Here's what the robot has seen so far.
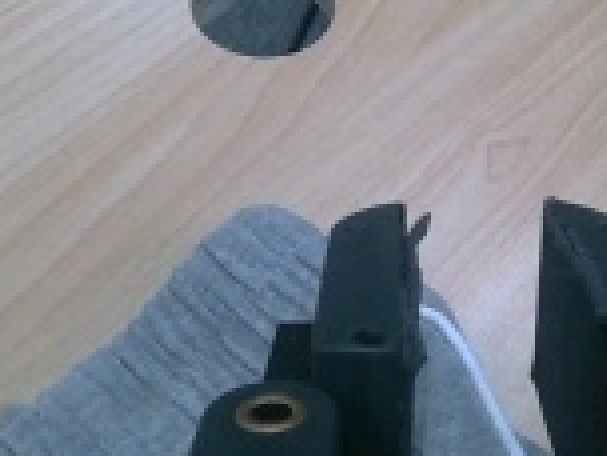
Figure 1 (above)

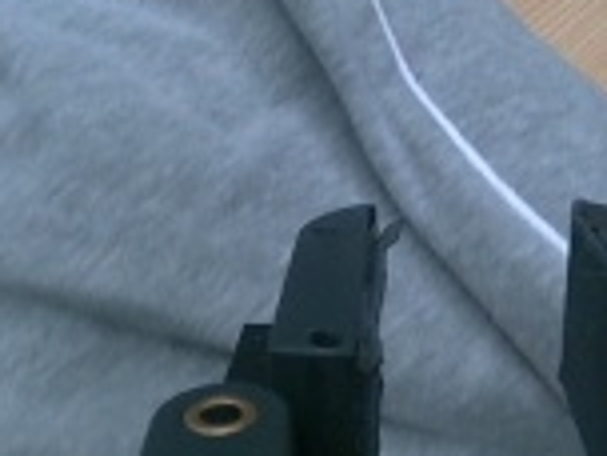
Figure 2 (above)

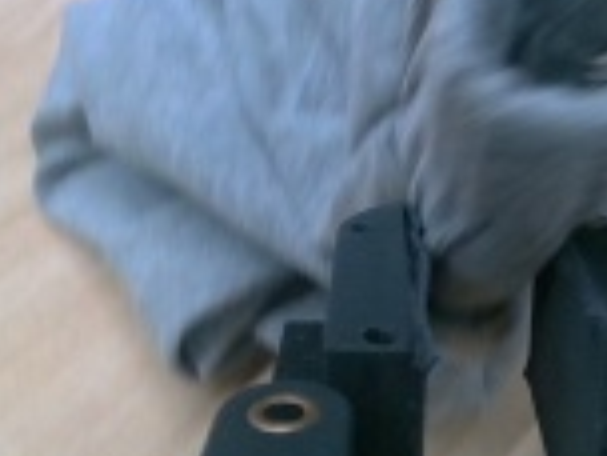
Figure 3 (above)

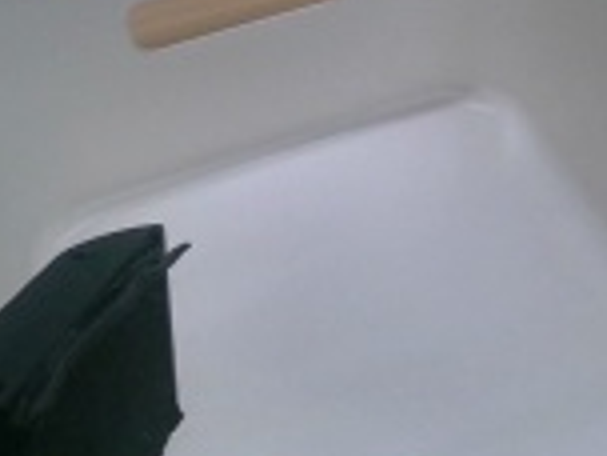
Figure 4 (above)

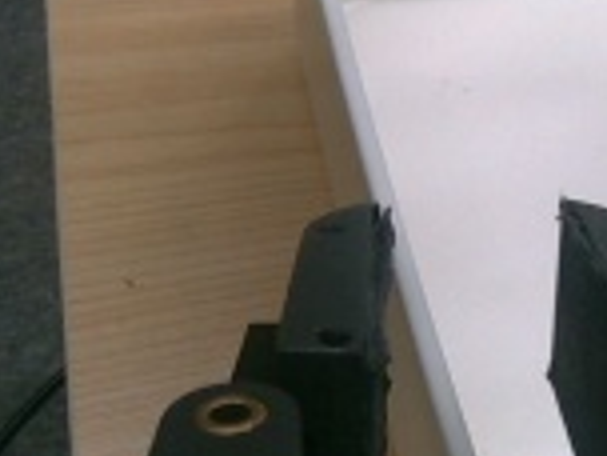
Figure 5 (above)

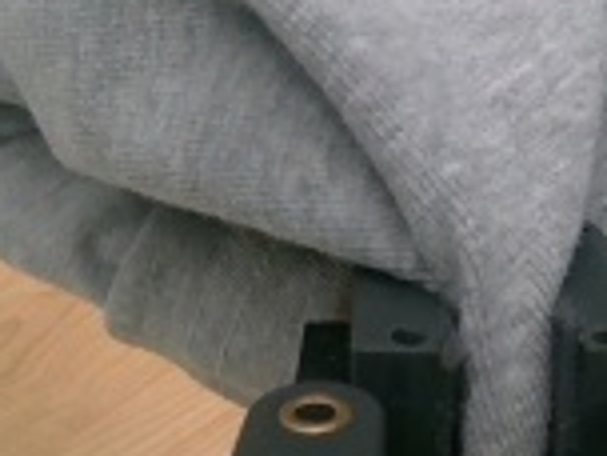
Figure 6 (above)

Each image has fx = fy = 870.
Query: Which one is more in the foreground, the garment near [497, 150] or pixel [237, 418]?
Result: The garment near [497, 150]
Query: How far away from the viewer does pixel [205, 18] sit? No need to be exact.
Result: 92mm
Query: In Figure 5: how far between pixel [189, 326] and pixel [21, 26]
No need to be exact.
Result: 953mm
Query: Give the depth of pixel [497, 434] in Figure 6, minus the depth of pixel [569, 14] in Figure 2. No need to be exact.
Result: -175mm
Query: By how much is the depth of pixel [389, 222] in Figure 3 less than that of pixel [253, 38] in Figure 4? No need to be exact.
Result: 193mm
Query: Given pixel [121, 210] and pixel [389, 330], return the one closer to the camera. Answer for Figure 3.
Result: Pixel [389, 330]
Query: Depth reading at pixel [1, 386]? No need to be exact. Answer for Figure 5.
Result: 834mm
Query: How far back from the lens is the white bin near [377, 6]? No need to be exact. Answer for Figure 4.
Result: 299mm
